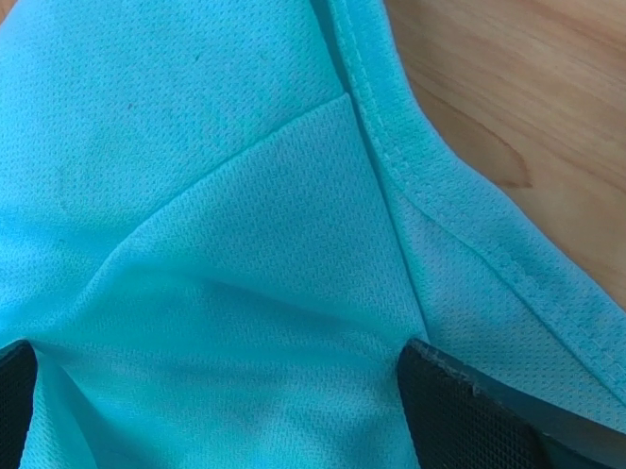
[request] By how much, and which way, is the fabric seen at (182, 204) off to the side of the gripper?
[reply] 0.9 cm left.
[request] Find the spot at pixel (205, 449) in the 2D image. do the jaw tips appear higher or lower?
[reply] Higher.
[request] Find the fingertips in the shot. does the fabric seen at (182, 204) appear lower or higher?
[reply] Higher.
